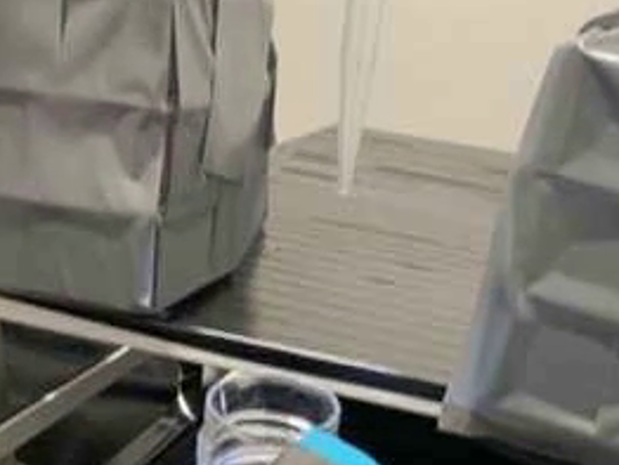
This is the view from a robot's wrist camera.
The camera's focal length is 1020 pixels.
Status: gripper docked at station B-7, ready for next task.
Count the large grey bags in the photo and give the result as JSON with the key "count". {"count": 2}
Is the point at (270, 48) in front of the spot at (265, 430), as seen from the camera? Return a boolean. false
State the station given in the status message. Station B-7
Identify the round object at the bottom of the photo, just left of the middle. It is a clear, transparent container with a round rim, like a cup or jar.
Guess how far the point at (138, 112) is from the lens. 13.7 inches
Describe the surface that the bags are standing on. A dark grey, ridged shelf
